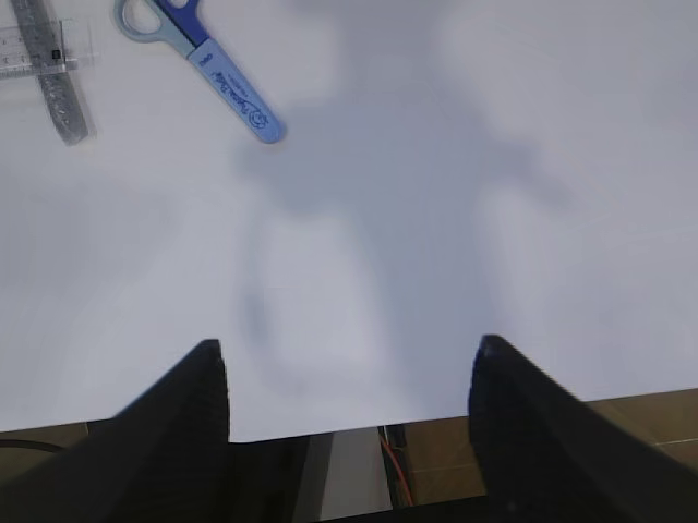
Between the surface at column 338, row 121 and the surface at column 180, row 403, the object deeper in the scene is the surface at column 338, row 121.
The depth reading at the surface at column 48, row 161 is 32.5 centimeters.
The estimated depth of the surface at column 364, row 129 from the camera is 31.2 centimeters.
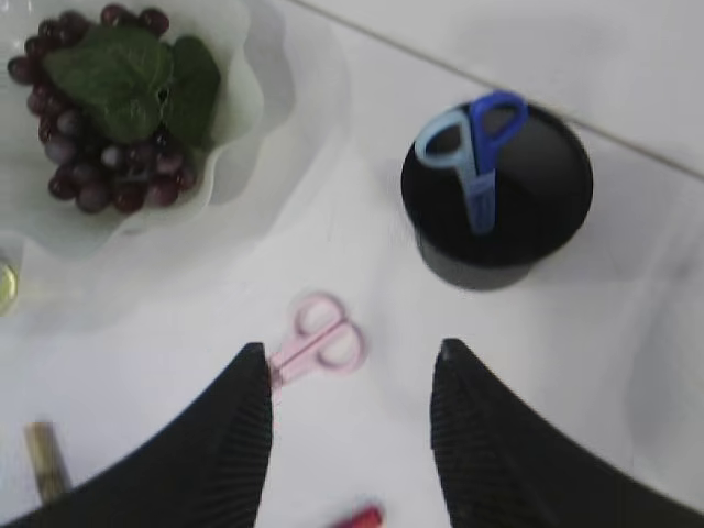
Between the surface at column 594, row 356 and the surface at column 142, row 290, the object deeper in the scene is the surface at column 142, row 290.
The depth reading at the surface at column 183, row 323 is 35.9 centimeters.
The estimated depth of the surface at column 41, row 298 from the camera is 38.0 centimeters.
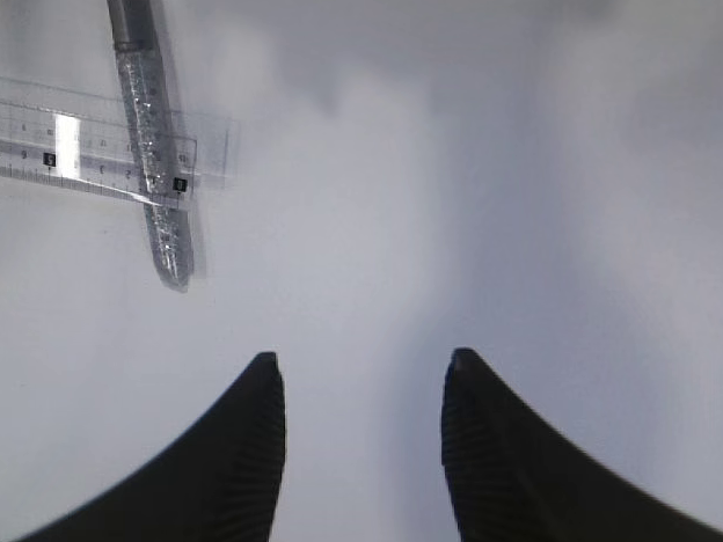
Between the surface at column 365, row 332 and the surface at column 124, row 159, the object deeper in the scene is the surface at column 365, row 332.
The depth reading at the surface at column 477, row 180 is 23.5 centimeters.
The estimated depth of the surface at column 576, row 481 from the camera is 7.4 centimeters.
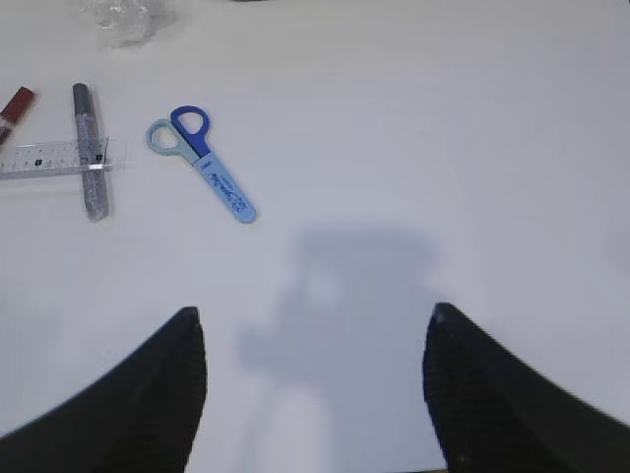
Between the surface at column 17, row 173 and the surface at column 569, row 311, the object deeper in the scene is the surface at column 17, row 173.
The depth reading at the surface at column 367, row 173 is 37.5 centimeters.
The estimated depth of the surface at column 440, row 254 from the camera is 34.6 centimeters.
